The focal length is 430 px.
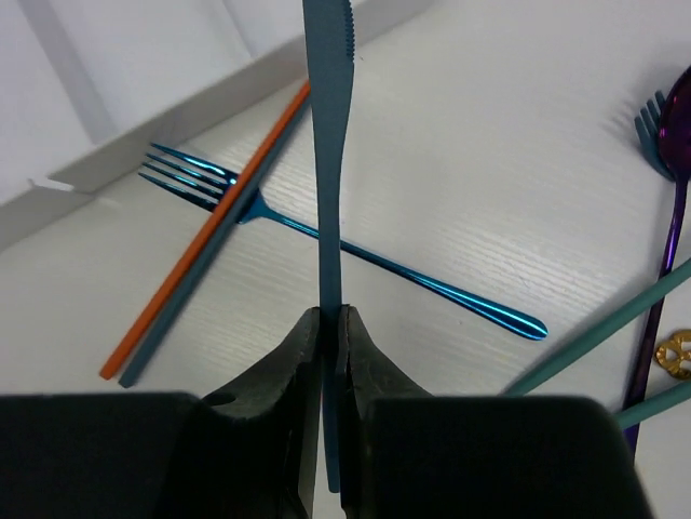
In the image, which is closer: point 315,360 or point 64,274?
point 315,360

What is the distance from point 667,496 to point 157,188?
30.7 centimetres

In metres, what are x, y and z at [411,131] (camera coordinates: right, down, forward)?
(0.032, -0.066, 0.215)

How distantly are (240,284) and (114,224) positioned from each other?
2.89 inches

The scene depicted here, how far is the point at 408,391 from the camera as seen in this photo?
0.252 feet

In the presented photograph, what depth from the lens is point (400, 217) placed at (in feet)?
0.710

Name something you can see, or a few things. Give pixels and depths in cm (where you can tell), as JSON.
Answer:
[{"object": "purple spoon", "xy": [677, 145]}, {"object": "orange stick", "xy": [204, 229], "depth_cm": 21.6}, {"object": "blue knife", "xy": [327, 163], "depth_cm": 12.8}, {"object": "blue fork", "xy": [356, 254], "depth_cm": 21.6}]

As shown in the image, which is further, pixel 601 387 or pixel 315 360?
pixel 601 387

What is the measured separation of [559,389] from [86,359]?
248 millimetres

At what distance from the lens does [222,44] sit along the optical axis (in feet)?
0.703

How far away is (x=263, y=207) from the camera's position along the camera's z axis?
0.715 ft

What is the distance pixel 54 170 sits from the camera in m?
0.182

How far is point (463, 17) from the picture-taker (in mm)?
213

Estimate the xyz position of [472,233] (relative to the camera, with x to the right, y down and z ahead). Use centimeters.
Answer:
(6.3, -1.5, 21.5)

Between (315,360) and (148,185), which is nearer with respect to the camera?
(315,360)

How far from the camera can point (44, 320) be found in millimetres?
225

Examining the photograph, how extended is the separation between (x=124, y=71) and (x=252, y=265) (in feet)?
0.389

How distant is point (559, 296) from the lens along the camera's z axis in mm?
215
